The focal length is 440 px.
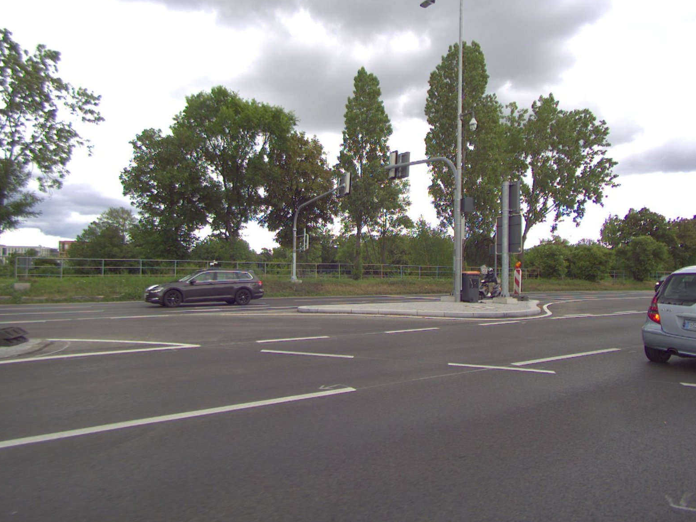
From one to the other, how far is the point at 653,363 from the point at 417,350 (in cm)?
364

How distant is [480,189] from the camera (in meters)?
37.1

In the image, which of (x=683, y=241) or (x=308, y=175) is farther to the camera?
(x=683, y=241)

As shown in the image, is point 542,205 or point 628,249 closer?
point 542,205

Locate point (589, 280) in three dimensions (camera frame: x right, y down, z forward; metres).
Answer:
(24.79, 1.94, 46.35)

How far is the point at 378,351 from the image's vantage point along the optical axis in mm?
7569

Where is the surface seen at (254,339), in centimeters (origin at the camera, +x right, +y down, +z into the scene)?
(-176, 143, 813)

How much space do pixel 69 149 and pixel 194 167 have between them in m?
7.69

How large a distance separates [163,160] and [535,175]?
125ft

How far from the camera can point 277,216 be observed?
1462 inches

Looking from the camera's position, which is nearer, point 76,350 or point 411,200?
point 76,350

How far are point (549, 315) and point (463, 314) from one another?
2499 millimetres

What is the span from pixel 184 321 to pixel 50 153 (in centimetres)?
2332

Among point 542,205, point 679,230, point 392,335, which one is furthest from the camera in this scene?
point 679,230

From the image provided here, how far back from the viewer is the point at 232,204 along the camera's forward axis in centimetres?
3510

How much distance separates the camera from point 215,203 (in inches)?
1421

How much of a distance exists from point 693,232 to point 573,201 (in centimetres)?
3974

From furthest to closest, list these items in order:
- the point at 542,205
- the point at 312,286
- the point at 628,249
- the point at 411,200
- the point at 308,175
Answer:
the point at 628,249, the point at 542,205, the point at 411,200, the point at 308,175, the point at 312,286

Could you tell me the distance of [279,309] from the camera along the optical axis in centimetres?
1396

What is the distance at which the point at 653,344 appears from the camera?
6.31 meters

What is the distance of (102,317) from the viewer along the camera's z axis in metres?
11.8

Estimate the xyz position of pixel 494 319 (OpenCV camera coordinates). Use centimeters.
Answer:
(390, 150, 1189)

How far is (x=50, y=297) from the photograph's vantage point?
19971mm
